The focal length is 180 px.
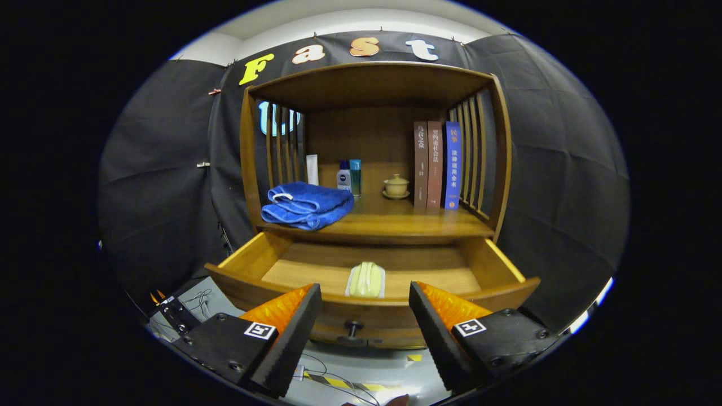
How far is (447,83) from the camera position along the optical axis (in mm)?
305

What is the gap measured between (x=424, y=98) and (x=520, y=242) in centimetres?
91.2

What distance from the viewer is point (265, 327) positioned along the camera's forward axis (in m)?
0.064

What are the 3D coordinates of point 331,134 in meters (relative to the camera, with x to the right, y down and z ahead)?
(-0.126, -0.329, 0.637)

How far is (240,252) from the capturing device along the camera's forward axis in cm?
30.1

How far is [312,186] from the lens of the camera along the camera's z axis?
1.597ft

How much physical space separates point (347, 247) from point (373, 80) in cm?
50.1

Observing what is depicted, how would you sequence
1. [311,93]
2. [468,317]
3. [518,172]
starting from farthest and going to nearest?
[518,172], [311,93], [468,317]

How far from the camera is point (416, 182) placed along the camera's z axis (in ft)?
1.556

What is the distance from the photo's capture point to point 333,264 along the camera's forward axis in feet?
1.402

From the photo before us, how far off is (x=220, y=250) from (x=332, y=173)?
4.234 feet

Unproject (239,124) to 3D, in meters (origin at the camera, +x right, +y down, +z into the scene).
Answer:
(-0.860, -0.673, 0.917)

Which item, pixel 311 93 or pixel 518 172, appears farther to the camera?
pixel 518 172

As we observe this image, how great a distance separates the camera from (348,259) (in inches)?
17.49

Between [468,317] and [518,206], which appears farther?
[518,206]

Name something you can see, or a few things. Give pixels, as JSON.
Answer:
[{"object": "pale packet", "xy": [366, 279]}]

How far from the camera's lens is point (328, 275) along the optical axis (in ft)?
1.272

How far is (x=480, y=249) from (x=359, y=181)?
17.55 inches
